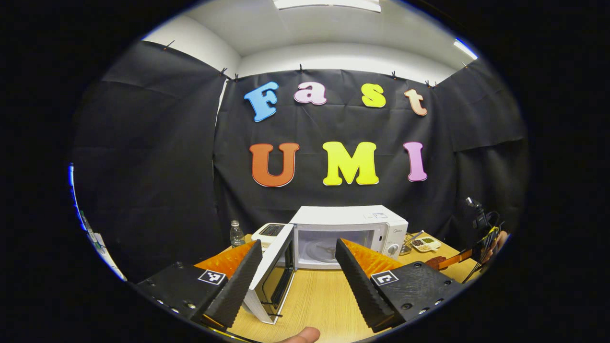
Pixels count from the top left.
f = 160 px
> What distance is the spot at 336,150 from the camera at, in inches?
33.8 in
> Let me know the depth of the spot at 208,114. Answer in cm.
76.1 cm
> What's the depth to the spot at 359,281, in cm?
7.1 cm
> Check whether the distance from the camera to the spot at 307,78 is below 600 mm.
No
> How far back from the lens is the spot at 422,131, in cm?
78.2 cm
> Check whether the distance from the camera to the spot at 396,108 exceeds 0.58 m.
Yes
